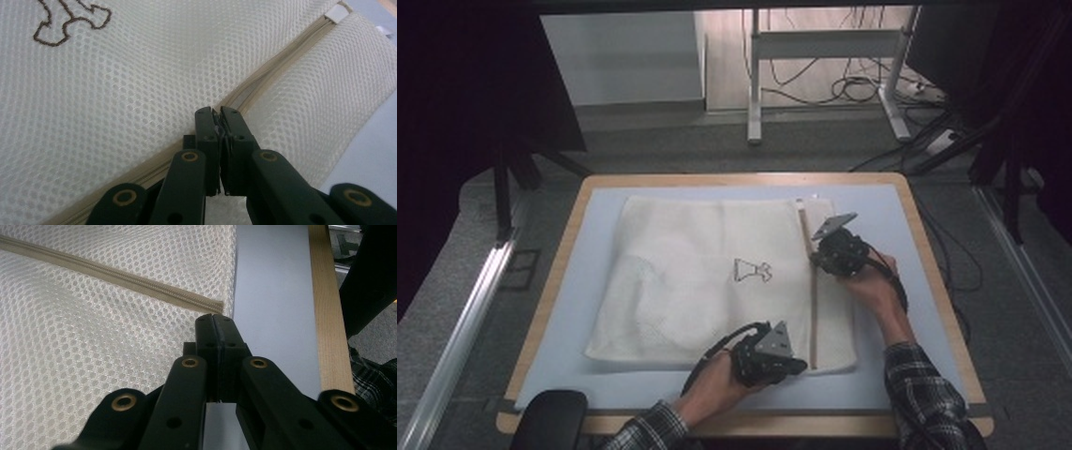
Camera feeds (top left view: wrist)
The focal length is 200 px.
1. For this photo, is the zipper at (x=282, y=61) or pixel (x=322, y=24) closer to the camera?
The zipper at (x=282, y=61).
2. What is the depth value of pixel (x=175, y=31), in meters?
0.133m.
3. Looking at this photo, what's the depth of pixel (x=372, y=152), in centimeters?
14.0cm.
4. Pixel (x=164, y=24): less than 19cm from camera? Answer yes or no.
Yes.
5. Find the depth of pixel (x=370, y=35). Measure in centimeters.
16.5cm.
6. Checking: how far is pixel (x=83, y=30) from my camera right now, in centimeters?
10.7cm.
